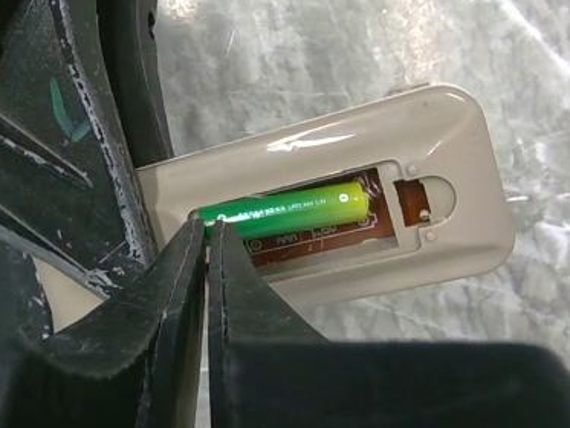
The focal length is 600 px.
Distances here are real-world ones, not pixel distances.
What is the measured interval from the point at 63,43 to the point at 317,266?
84 millimetres

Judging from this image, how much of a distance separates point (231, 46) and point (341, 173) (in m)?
0.204

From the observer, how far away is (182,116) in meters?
0.338

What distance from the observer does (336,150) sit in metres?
0.149

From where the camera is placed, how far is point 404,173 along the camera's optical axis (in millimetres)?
146

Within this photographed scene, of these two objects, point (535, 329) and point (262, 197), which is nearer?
point (262, 197)

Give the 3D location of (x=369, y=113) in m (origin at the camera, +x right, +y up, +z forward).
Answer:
(0.020, 0.025, 0.148)

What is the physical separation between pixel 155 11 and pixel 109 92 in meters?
0.049

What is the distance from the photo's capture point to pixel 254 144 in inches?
6.08

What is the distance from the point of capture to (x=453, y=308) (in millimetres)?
336

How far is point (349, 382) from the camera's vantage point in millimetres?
34

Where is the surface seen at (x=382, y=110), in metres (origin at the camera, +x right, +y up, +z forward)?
(0.024, 0.025, 0.148)

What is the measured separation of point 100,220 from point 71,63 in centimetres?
4.1

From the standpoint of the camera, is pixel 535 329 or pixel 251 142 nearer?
pixel 251 142

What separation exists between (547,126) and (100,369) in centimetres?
30.6

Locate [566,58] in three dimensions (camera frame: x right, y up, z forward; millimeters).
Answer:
(144, 80, 316)

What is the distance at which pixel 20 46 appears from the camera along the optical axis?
0.479ft

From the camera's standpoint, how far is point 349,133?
0.486 ft

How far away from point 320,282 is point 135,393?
9.1cm

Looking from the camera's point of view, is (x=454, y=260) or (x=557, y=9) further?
(x=557, y=9)

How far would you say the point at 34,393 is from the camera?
0.043 m
